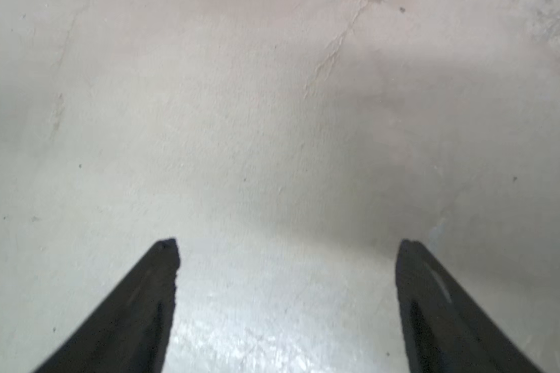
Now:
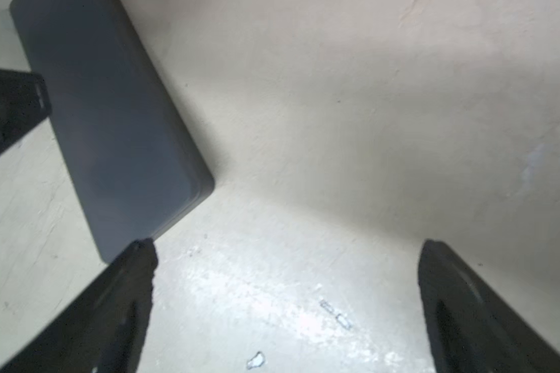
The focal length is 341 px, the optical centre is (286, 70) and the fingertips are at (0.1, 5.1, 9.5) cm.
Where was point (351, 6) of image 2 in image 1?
[256, 75]
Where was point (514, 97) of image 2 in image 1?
[415, 169]
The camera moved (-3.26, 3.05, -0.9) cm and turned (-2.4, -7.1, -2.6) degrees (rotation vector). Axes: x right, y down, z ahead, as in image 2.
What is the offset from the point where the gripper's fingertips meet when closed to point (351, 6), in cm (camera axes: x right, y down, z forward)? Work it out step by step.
Match in image 1: (256, 75)
Lens distortion: small, but non-square pixels can throw off triangulation
Estimated depth ≈ 20.8 cm
Right of the camera ≈ 4.0 cm
Down from the camera ≈ -3.7 cm
Offset = (right, down, depth) - fingertips = (4.0, -3.7, 20.8) - (0.1, 5.1, 9.5) = (3.9, -8.8, 11.3) cm
Between the fingers? no
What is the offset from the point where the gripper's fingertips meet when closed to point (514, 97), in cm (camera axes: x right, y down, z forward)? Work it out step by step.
Match in image 1: (415, 169)
Lens distortion: small
With the camera's turn undone = (415, 169) rotated by (2.4, 7.1, 2.6) degrees = (459, 166)
Shift in y = 166 - 97 = 69 px
Pixels from centre = 166 - 70 = 96 px
Depth = (focal length * move down - pixels from centre * move ahead) / shift = (341 * 3.05 - 96 * (-0.9)) / 69 = (1040.05 - (-86.4)) / 69 = 1126.45 / 69 = 16.3 cm
Right of the camera = (x - centre x) * depth / focal length = (514 - 286) * 16.3 / 341 = 10.9 cm
Down from the camera = (y - centre y) * depth / focal length = (97 - 70) * 16.3 / 341 = 1.3 cm
Offset = (right, down, depth) - fingertips = (10.9, 1.3, 16.3) - (0.1, 5.1, 9.5) = (10.8, -3.8, 6.8) cm
Between the fingers? no
